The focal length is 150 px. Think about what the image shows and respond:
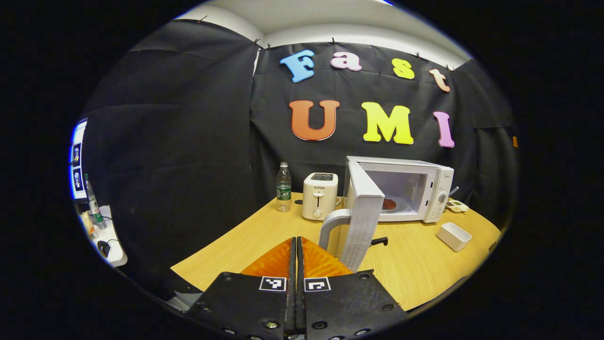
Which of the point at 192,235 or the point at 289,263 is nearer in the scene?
the point at 289,263

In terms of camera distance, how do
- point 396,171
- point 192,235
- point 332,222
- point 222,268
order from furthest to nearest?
point 192,235, point 396,171, point 222,268, point 332,222

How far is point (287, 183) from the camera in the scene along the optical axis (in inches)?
22.42

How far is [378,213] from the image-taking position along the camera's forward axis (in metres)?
0.124

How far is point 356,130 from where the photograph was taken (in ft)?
2.673

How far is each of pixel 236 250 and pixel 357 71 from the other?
48.34 inches

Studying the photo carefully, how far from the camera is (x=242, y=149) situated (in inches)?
32.99

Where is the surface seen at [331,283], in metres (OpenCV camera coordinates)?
(0.017, 0.070, 0.060)

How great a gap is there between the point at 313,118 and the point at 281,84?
1.178ft

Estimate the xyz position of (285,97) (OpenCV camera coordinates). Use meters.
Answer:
(-0.093, -0.538, 0.853)

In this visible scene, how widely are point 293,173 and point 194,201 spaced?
591 mm

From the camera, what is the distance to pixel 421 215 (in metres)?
0.394

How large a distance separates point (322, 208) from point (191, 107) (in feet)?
2.584

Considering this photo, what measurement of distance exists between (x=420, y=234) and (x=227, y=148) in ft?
3.186

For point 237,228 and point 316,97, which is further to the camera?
point 316,97

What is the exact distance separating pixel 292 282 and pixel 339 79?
1.080 m

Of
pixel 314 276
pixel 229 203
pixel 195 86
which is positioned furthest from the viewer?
pixel 229 203

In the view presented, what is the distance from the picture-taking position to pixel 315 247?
0.393 feet

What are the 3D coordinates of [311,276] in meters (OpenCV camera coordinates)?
(0.008, 0.076, 0.074)

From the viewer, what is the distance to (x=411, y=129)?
0.733 m

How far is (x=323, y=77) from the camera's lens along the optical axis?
0.803 meters

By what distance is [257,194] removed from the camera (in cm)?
95.3

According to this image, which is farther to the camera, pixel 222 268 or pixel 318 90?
pixel 318 90
